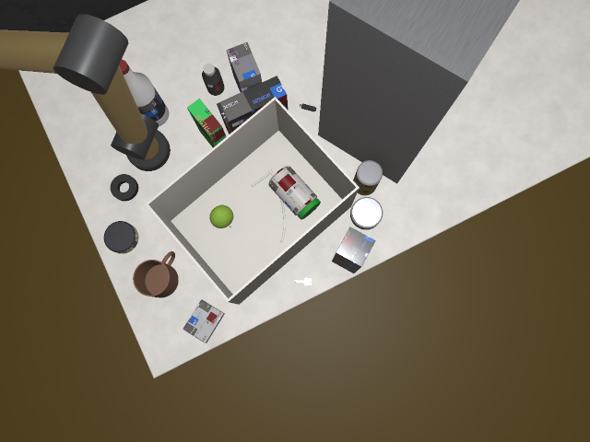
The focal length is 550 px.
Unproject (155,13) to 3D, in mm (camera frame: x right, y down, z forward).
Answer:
(-409, -608, 1595)

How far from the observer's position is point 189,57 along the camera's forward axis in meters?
1.57

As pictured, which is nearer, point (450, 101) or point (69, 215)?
point (450, 101)

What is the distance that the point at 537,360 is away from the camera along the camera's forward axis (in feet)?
6.54

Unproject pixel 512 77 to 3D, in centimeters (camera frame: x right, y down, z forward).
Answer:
(61.5, -40.6, 154.4)

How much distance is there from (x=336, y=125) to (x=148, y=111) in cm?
49.1

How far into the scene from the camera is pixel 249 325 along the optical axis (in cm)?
143.2

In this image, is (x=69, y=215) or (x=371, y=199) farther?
(x=69, y=215)

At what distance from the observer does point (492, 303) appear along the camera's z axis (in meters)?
2.03

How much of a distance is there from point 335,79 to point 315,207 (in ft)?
1.34

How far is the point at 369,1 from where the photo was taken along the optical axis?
879mm

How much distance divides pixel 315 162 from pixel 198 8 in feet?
1.97

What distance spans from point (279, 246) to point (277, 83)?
425 mm

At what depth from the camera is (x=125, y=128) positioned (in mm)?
1212

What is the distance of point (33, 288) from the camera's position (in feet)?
6.78

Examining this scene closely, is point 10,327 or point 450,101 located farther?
point 10,327

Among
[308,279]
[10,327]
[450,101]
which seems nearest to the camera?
[450,101]

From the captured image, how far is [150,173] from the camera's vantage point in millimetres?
1509

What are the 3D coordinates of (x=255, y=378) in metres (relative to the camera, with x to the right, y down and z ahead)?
(-0.143, 0.575, 1.997)

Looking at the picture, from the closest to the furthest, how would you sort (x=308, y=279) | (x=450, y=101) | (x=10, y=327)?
(x=450, y=101), (x=308, y=279), (x=10, y=327)

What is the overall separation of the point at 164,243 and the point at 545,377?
145.2 centimetres

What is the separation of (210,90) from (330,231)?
51.4cm

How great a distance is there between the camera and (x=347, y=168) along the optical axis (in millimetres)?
1504
